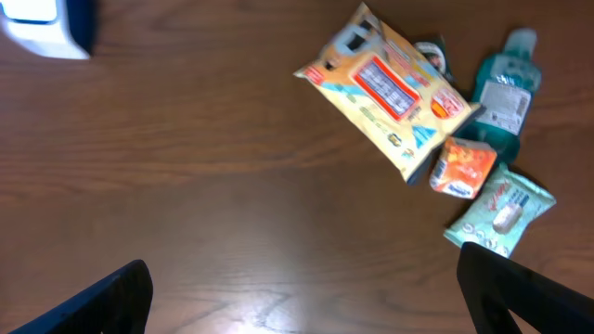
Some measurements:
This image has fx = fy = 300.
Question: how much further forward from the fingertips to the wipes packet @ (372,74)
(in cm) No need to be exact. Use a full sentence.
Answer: Along the gripper's pointing direction, the wipes packet @ (372,74) lies ahead of the fingertips by 34 centimeters.

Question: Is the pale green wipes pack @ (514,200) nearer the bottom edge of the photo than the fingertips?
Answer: No.

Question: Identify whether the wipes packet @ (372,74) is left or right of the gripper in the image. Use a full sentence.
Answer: The wipes packet @ (372,74) is positioned to the gripper's right.

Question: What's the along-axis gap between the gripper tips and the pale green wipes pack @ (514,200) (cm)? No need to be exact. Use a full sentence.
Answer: Along the gripper's pointing direction, the pale green wipes pack @ (514,200) lies ahead of the fingertips by 26 centimeters.

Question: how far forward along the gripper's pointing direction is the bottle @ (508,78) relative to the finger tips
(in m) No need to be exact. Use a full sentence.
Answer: Looking down the gripper's axis, the fingertips are behind the bottle @ (508,78) by 0.33 meters.

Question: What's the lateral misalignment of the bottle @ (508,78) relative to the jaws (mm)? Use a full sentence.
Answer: Compared with the fingertips, the bottle @ (508,78) sits off to the side by 275 millimeters to the right.

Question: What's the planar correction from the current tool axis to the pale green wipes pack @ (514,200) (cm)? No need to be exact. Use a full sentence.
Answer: Aligning the claw with the pale green wipes pack @ (514,200) in gripper coordinates takes 28 centimeters to the right and 13 centimeters down.

